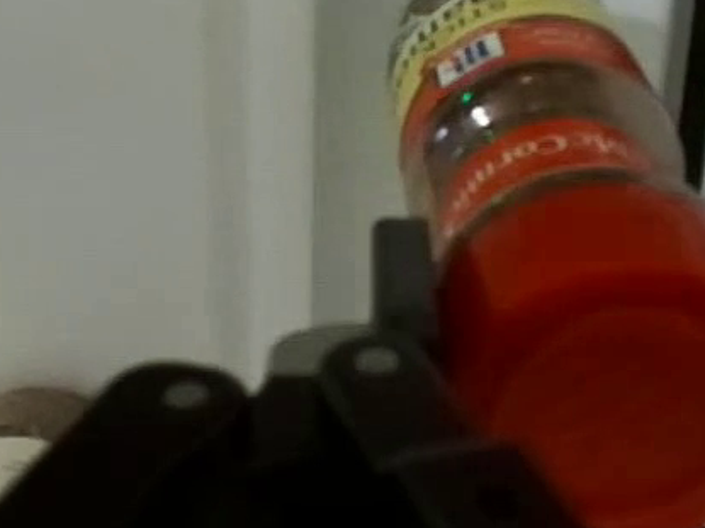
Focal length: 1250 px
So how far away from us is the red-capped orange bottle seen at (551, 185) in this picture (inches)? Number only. 6.2
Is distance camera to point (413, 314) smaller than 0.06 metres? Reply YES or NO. NO.
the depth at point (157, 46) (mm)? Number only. 247
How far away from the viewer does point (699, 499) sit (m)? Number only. 0.153
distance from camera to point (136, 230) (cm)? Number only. 26.7
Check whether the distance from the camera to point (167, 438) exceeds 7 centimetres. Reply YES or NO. YES.
